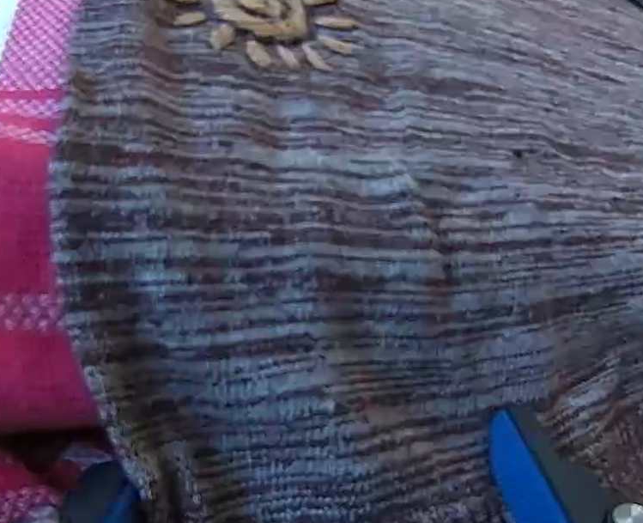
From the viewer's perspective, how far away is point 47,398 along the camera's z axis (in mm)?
84

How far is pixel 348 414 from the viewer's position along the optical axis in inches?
4.00

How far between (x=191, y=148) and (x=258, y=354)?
0.04 m

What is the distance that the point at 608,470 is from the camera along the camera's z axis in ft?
0.41

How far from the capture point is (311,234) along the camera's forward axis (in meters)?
0.10

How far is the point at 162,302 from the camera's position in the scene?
0.09m

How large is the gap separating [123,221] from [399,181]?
0.06 meters

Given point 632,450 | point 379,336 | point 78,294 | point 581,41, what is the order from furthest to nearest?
point 581,41 → point 632,450 → point 379,336 → point 78,294

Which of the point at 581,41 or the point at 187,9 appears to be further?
the point at 581,41

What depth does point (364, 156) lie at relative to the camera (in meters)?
0.12

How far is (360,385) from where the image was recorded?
0.10 meters

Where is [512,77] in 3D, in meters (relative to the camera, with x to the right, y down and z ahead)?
(0.064, -0.062, 0.160)

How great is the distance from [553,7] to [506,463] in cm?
22.5

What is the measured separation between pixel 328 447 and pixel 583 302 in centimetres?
8.1

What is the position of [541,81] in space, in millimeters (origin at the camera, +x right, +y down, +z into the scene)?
(78, -65, 168)

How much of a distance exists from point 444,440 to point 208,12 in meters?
0.12

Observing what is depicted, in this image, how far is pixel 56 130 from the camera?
96 millimetres

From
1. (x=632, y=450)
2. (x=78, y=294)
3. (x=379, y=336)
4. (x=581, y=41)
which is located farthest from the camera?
(x=581, y=41)

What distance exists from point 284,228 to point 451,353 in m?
0.05

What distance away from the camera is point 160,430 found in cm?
9.0

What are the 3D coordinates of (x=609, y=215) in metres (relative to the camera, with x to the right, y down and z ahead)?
(0.087, -0.014, 0.142)

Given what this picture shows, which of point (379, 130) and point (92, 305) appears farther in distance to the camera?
point (379, 130)
